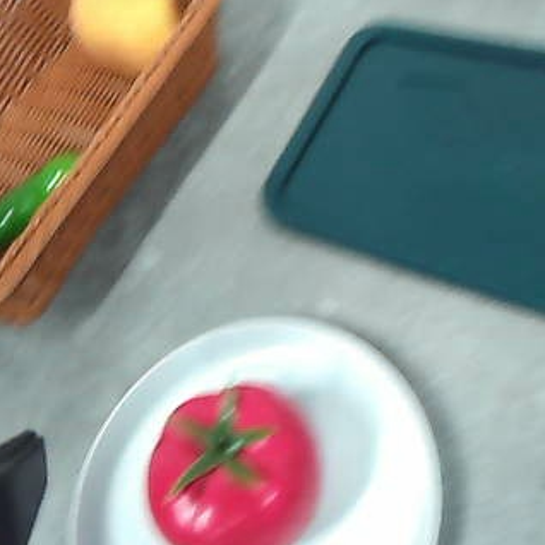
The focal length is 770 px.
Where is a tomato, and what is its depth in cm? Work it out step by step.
Location: (233, 468)
Endpoints: (150, 500), (315, 455)
Span in pixels = sqrt((315 - 150)^2 + (500 - 455)^2) = 171 px
Physical span ≈ 7.3 cm
Distance = focal length * physical span / span in pixels = 770 * 7.3 / 171 = 32.9 cm
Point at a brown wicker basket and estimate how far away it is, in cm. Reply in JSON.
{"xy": [9, 95], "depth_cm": 57.2}
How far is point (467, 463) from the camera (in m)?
0.36
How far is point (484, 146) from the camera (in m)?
0.44
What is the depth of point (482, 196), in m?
0.42
